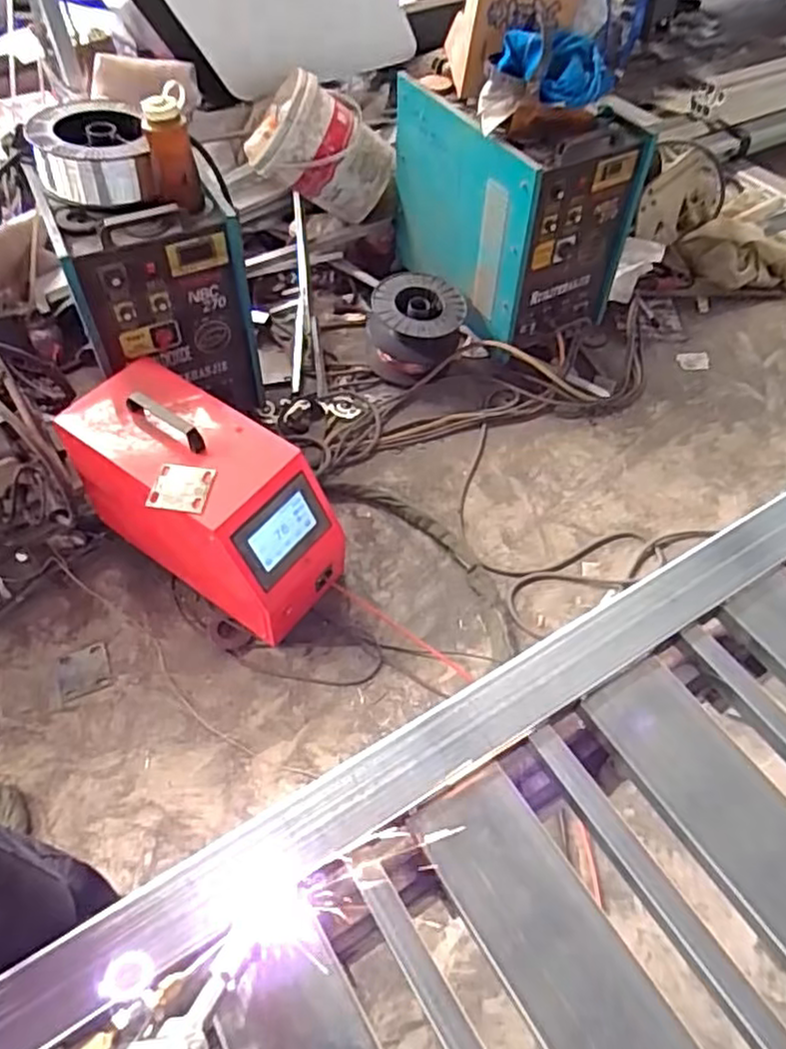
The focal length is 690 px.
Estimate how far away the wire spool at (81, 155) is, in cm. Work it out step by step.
Edges: (32, 155), (150, 155)
True span ≈ 24.8 cm
Span in the image = 150 − 32 = 118 px
Distance from the camera = focal length × true span ÷ span in the image = 690 × 24.8 ÷ 118 = 145.0 cm
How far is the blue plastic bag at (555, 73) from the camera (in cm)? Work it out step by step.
Edges: (492, 58), (615, 77)
True span ≈ 27.3 cm
Span in the image = √((615 − 492)² + (77 − 58)²) = 124 px
Distance from the camera = focal length × true span ÷ span in the image = 690 × 27.3 ÷ 124 = 151.9 cm
